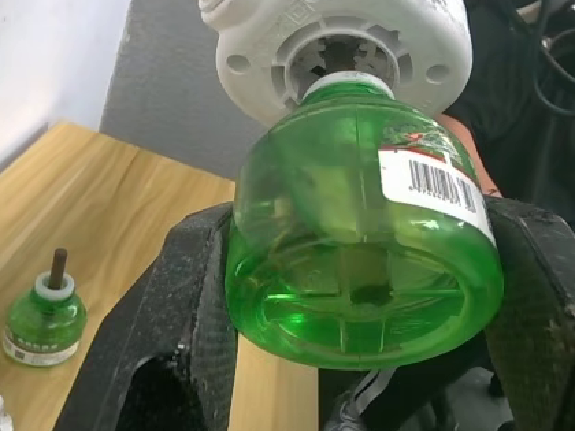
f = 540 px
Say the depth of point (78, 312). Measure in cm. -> 32.9cm
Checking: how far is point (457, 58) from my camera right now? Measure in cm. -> 11.9cm
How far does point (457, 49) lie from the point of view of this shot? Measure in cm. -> 11.8cm
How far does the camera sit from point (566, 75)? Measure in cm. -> 32.7cm
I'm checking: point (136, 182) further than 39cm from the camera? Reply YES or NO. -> YES
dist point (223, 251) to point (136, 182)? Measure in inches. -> 17.4in
